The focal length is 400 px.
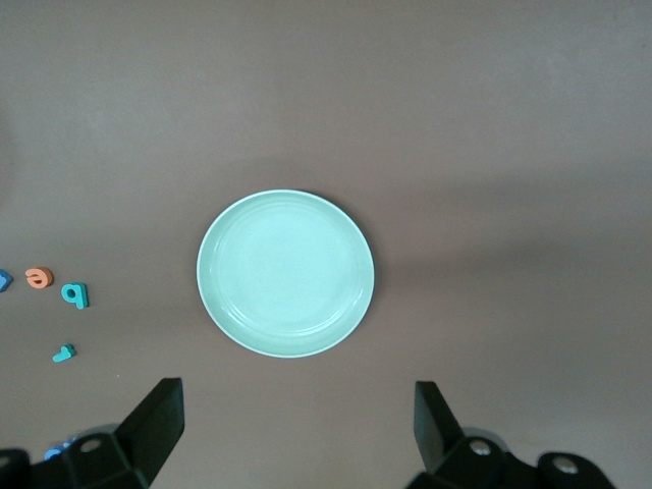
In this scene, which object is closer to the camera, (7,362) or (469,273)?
(469,273)

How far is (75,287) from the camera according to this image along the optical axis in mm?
470

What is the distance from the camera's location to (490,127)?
1.372ft

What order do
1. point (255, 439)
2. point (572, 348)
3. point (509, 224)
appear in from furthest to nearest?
point (255, 439) → point (572, 348) → point (509, 224)

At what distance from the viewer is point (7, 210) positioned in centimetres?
45.4

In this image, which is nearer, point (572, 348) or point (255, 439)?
point (572, 348)

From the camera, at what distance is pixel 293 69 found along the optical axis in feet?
1.338

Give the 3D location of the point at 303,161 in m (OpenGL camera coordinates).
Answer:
(-0.028, 0.093, -0.432)

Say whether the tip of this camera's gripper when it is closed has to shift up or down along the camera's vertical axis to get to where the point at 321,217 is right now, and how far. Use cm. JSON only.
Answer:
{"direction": "up", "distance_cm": 9.2}

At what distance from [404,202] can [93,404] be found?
19.12 inches

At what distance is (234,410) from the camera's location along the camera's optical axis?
0.520m

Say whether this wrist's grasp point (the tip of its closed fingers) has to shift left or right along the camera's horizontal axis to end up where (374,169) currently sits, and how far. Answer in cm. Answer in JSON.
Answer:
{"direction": "right", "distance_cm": 6.1}

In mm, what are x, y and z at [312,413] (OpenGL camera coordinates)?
(-21, -220, -516)

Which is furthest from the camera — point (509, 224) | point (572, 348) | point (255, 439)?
point (255, 439)

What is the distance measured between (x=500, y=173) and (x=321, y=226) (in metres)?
0.205

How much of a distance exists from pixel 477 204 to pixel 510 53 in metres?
0.157

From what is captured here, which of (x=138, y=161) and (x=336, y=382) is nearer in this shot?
(x=138, y=161)

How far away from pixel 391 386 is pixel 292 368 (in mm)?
128

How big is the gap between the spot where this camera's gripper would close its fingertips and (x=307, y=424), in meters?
0.399

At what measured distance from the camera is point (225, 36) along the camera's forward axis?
0.401m

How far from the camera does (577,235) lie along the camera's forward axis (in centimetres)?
44.6

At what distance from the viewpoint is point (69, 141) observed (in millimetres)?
432

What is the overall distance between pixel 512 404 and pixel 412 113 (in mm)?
386

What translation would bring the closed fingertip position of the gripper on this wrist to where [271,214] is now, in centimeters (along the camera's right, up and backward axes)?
(-5.3, 9.5, -27.9)

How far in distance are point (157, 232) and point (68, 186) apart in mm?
111

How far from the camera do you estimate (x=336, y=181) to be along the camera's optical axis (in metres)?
0.437

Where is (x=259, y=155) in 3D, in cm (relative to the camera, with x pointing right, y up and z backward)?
(-7.6, 9.9, -43.2)
